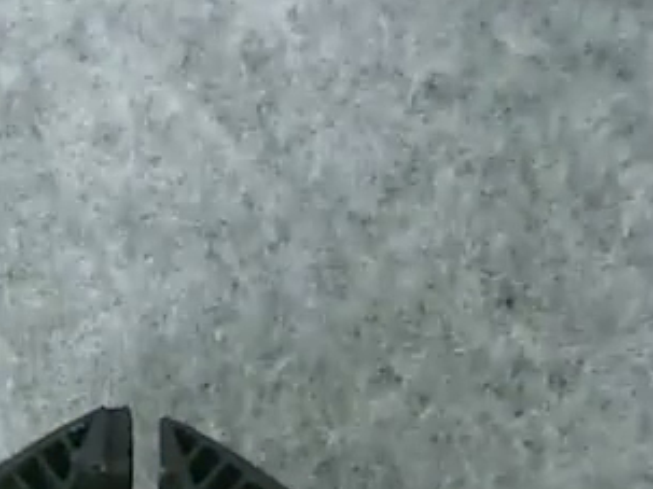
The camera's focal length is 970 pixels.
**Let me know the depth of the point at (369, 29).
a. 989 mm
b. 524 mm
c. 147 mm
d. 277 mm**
c.

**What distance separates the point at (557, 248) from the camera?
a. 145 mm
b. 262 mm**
a.

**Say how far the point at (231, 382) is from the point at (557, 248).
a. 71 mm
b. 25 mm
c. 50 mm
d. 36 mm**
c.

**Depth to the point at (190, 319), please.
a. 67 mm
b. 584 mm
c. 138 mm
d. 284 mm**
c.

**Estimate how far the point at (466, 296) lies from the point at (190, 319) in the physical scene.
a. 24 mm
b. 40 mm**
b.

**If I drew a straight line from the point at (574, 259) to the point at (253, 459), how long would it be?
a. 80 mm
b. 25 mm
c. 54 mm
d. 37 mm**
c.

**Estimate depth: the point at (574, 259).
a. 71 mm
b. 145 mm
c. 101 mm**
b.

